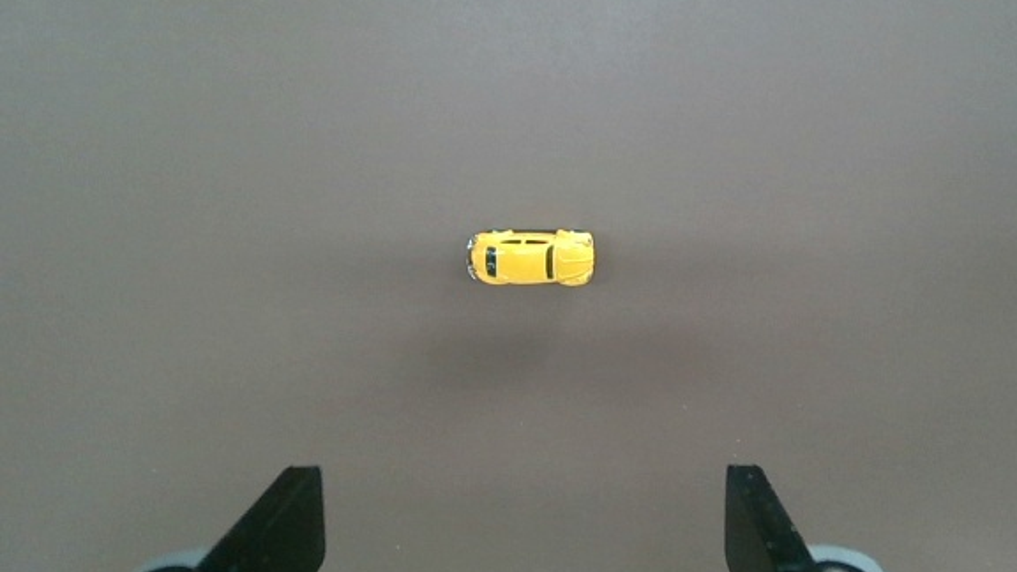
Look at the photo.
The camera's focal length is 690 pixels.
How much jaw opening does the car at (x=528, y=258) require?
4.5 centimetres
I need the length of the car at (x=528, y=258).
10.8 centimetres
